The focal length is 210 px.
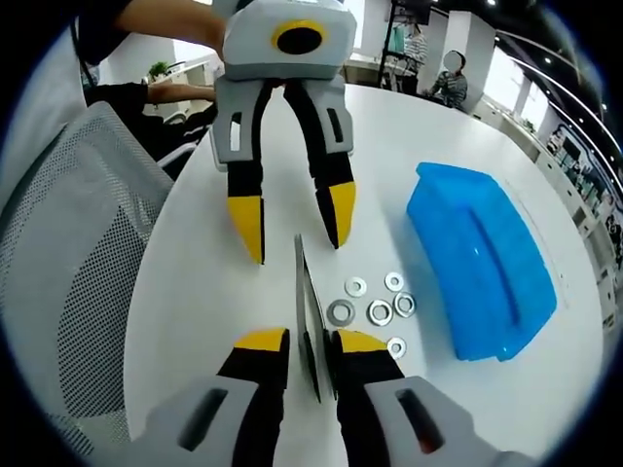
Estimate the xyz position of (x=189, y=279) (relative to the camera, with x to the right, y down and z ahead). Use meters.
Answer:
(-0.096, 0.032, 0.136)

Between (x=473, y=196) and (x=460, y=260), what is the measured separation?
4.99 inches

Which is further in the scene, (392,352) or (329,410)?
(392,352)

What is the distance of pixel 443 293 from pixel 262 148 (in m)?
0.26

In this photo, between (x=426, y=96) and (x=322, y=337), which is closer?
(x=322, y=337)

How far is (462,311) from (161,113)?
369.3 cm

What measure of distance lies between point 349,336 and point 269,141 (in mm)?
252

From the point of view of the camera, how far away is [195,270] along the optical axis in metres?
0.14

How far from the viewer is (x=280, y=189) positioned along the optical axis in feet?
0.65

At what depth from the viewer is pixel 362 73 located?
1.96m

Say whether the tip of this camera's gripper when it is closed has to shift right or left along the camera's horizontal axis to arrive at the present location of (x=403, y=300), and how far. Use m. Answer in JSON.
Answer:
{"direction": "right", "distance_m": 0.063}

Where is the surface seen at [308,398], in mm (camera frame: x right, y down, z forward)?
(-3, 97, 96)

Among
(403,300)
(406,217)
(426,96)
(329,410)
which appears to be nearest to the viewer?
(329,410)

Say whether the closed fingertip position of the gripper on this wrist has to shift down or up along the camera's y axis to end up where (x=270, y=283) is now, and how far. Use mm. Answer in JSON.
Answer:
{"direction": "up", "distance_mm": 29}

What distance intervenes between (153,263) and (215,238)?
65 mm

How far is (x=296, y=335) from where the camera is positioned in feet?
0.40

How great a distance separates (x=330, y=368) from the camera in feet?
0.35

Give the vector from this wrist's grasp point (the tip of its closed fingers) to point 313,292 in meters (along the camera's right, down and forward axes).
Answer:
(-0.004, -0.024, 0.013)

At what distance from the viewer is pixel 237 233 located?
6.44 inches

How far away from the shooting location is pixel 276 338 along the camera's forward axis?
0.301 ft

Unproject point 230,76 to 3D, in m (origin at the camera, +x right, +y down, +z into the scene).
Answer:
(-0.051, -0.099, 0.089)

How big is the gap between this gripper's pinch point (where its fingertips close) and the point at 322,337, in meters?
0.005

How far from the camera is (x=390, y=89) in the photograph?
1.66 meters

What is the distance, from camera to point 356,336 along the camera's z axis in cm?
9.4

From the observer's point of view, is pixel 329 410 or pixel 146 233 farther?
pixel 146 233

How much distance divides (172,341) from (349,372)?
12.3 centimetres

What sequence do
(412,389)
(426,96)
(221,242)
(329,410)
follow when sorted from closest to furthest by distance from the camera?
(412,389), (329,410), (221,242), (426,96)
